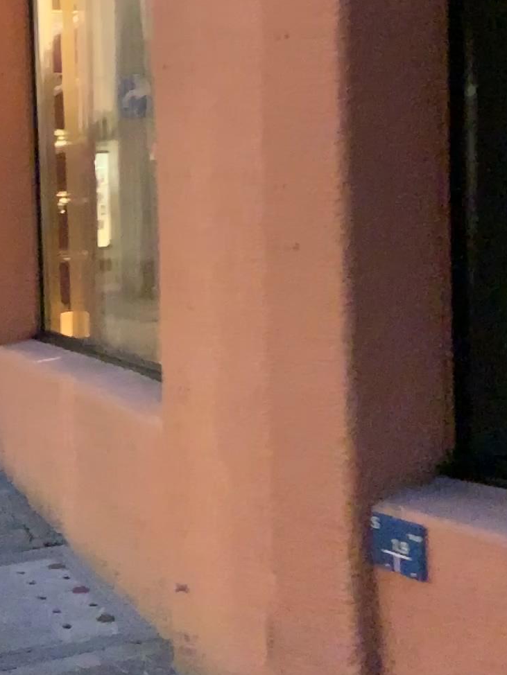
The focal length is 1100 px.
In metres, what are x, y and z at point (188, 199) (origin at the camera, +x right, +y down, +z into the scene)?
(-0.17, -0.36, 2.83)

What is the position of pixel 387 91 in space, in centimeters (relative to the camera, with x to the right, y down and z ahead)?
(28, -52, 234)

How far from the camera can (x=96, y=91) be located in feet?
15.6

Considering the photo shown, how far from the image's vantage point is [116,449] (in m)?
3.61

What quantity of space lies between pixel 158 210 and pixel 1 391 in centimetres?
225

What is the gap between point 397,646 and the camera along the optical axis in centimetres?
236

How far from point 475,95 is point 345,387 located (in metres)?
0.69

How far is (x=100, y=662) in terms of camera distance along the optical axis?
3151 millimetres

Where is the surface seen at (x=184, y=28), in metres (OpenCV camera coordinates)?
(-0.18, -0.79, 2.77)

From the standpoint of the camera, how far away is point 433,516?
89.3 inches

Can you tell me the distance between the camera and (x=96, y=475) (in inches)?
151

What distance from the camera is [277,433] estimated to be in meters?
2.47

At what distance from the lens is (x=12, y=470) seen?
16.0 feet

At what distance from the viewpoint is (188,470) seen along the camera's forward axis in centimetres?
295
